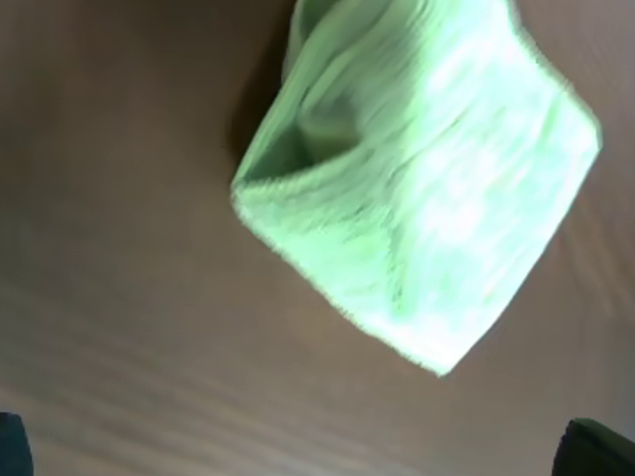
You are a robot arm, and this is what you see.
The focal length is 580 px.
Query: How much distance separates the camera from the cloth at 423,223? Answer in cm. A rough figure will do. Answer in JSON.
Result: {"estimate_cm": 21}
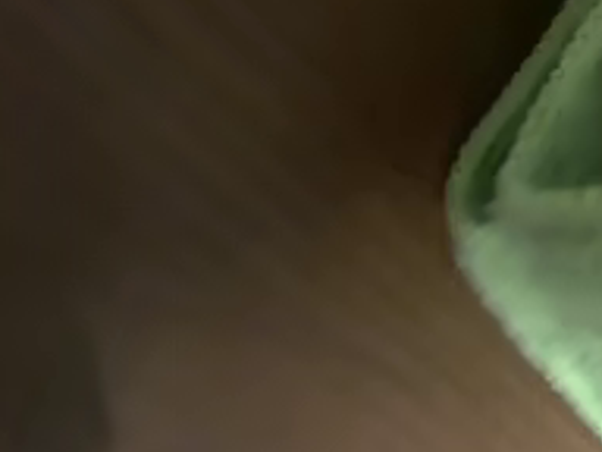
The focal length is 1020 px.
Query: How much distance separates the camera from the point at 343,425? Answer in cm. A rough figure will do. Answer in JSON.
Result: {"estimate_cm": 14}
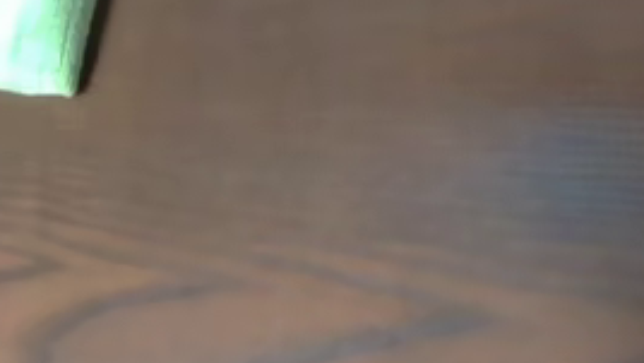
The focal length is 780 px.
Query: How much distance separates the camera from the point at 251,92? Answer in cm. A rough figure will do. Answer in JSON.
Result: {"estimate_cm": 37}
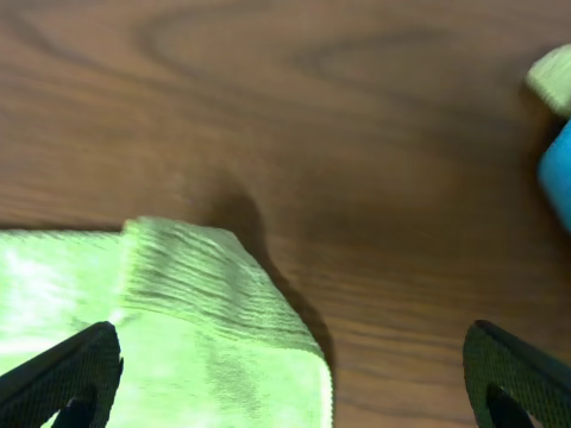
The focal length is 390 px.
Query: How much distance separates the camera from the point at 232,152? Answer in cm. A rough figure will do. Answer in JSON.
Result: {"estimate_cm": 23}
